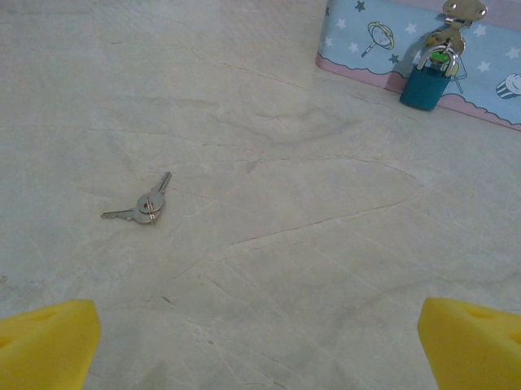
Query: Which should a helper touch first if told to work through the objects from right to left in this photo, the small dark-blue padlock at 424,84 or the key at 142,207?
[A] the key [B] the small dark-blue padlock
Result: B
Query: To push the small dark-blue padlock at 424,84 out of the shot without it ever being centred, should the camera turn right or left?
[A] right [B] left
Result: B
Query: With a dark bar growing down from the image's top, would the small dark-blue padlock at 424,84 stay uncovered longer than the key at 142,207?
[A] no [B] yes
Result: A
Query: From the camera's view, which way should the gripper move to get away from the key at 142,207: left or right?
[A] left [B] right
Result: B
